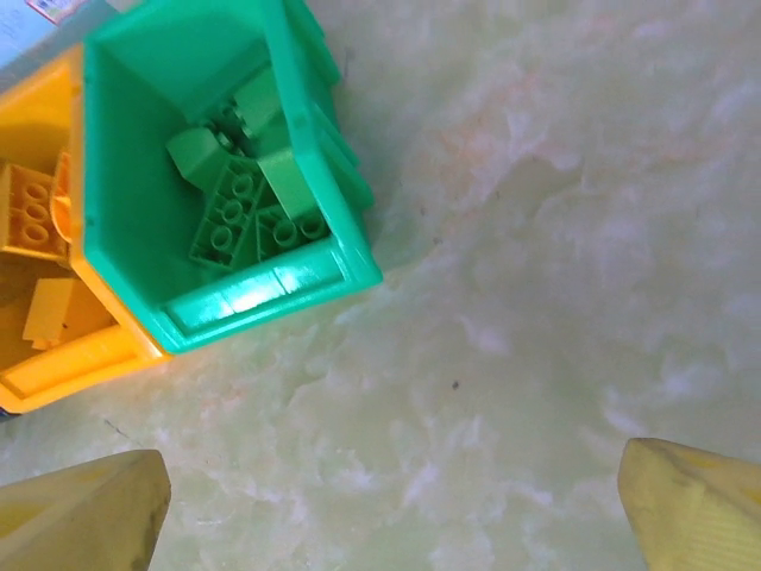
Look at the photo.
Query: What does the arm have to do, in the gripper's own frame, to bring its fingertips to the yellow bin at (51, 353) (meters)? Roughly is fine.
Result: left: 0.18 m, then down: 0.07 m, then forward: 0.14 m
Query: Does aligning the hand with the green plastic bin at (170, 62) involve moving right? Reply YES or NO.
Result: NO
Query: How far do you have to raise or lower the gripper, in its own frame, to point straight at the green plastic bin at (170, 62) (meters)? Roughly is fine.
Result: up: 0.08 m
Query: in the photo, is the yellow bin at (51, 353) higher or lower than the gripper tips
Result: higher
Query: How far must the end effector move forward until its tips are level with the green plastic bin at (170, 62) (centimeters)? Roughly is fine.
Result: around 22 cm
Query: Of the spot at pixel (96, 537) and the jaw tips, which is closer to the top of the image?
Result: the jaw tips
